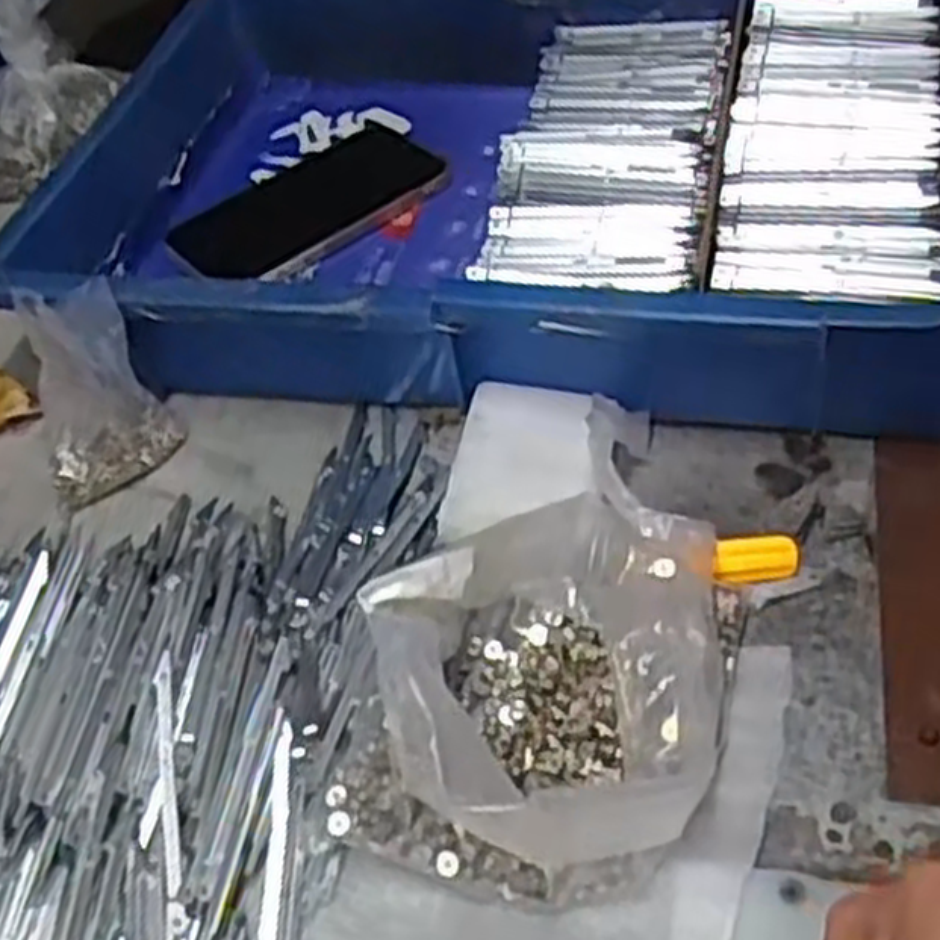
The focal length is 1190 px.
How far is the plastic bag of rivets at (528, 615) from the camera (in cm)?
38.6
